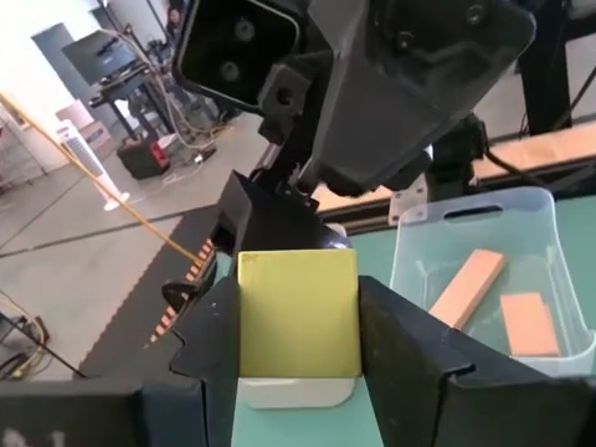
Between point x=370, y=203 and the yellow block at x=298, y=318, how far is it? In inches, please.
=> Around 20.8 inches, point to point.
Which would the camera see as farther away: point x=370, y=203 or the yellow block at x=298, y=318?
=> Point x=370, y=203 lies farther out.
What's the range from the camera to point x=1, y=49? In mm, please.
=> The depth is 4130 millimetres.
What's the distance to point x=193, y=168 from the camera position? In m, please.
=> Depth: 3.735 metres.
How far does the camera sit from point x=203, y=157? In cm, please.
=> About 382.6 centimetres from the camera.
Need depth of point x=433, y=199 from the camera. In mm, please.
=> Its depth is about 515 millimetres.
